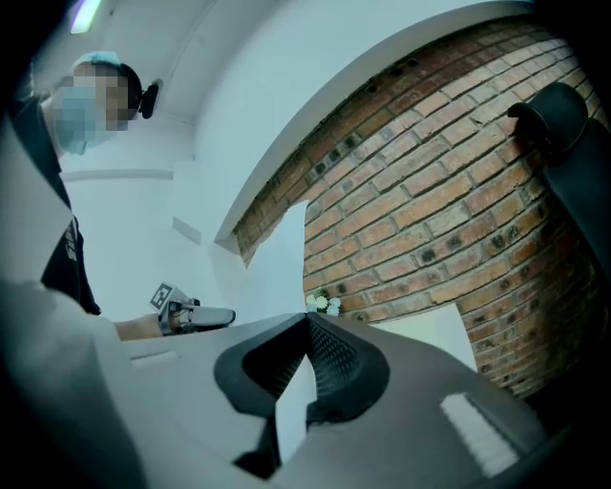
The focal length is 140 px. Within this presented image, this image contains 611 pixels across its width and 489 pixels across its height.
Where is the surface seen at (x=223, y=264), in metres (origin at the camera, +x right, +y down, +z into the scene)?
(-0.519, 0.132, 0.813)

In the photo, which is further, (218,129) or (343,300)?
(218,129)

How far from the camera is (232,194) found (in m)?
0.587

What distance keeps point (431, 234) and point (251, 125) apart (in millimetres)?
715

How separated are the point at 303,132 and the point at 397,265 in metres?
0.511

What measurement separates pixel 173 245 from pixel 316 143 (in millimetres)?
992

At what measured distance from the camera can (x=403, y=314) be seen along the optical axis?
359 mm

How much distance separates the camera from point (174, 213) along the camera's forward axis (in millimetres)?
716

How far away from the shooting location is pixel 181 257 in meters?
0.724

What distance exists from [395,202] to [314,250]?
0.314 metres

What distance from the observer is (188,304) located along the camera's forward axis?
230mm

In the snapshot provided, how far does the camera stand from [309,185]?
20.26 inches

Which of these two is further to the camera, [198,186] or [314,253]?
[198,186]

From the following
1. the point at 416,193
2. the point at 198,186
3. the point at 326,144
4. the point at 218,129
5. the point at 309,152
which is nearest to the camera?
the point at 416,193

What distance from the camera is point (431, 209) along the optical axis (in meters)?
0.296

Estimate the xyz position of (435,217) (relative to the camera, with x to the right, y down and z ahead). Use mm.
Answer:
(322, -64, 292)

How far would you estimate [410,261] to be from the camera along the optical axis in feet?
1.120
